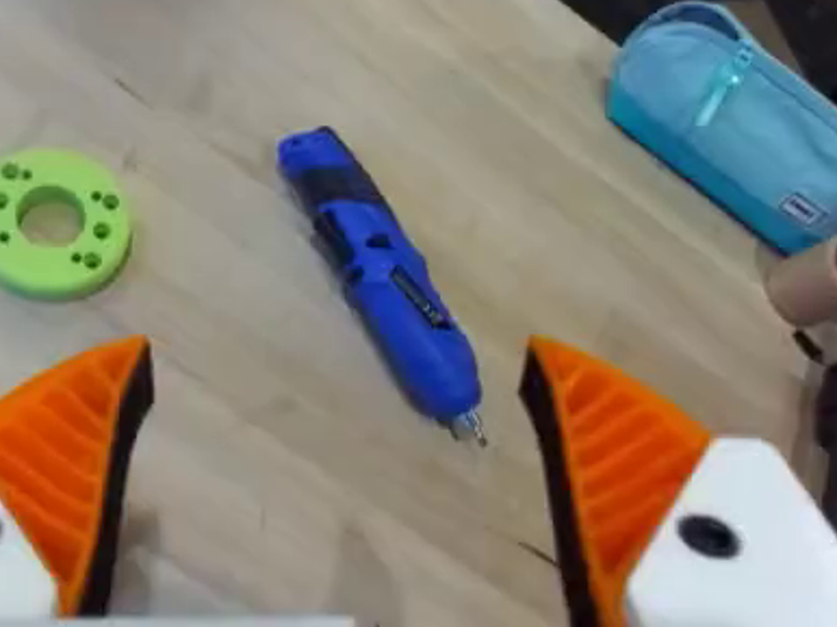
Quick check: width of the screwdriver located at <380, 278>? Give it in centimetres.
roughly 5.2 cm
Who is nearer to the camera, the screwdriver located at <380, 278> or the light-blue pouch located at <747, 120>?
Pretty sure it's the screwdriver.
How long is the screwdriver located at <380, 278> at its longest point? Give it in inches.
Looks like 9.0 in.
